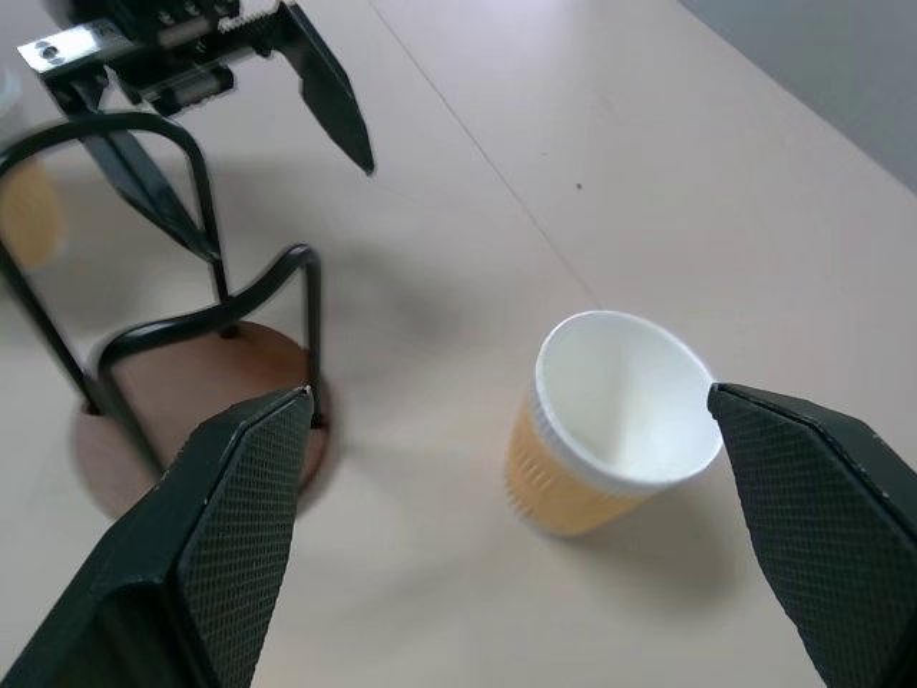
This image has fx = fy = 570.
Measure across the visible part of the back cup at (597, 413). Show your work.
Physical span ~ 7.2 cm
Edge pixels: (553, 330), (645, 501)
Span in pixels = sqrt((645 - 553)**2 + (501 - 330)**2) = 194 px
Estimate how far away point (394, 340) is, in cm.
30.5
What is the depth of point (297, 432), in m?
0.096
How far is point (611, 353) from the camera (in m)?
0.244
